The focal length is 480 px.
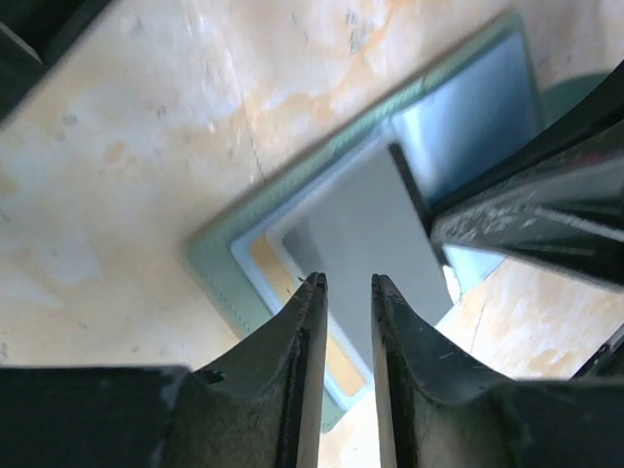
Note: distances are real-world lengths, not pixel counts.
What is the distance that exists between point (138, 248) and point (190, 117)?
4.0 centimetres

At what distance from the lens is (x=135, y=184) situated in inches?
5.33

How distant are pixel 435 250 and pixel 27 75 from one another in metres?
0.155

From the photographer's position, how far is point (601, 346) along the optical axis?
32.9 centimetres

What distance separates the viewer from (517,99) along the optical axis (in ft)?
0.666

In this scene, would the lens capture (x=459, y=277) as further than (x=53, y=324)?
Yes

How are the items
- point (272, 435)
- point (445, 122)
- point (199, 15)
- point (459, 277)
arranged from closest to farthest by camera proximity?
point (272, 435), point (199, 15), point (445, 122), point (459, 277)

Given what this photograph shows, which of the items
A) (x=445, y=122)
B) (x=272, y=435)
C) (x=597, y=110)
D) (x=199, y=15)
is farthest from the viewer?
(x=445, y=122)

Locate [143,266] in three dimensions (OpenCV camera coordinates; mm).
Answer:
(-48, 9, 144)

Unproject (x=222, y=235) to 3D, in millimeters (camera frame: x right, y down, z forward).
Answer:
(-28, 0, 153)

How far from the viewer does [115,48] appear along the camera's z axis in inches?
4.84

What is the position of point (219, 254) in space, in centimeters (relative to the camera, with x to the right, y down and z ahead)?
(-2.9, 0.6, 15.5)

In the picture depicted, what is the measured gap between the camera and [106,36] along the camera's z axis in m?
0.121

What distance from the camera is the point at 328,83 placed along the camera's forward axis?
0.511ft

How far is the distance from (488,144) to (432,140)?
0.034m

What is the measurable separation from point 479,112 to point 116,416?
18.8cm

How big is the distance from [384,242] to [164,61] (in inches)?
3.86

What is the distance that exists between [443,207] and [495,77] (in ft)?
0.196

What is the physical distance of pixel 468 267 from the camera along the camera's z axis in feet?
0.715

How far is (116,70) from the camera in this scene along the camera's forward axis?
12.5 cm

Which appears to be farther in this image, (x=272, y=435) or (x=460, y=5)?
(x=460, y=5)

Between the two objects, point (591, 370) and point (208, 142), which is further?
point (591, 370)

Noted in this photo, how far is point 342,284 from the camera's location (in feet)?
0.589
